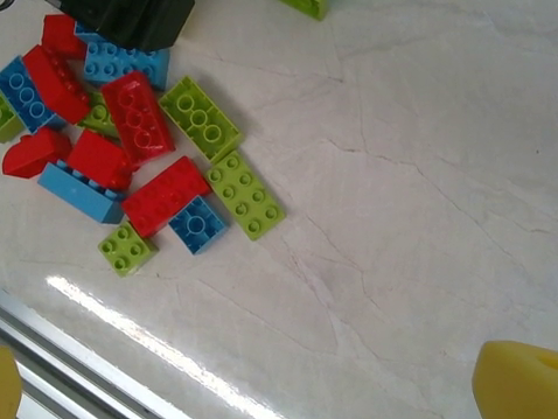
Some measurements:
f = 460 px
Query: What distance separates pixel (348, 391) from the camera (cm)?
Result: ~33.8 centimeters
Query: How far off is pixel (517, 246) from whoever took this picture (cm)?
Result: ~33.4 centimeters
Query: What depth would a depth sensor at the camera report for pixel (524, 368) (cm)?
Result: ~8.3 centimeters
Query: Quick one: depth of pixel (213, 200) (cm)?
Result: ~35.4 centimeters
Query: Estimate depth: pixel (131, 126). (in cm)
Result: ~32.8 centimeters
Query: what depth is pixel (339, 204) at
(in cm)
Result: ~34.6 centimeters
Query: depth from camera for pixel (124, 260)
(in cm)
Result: ~33.6 centimeters
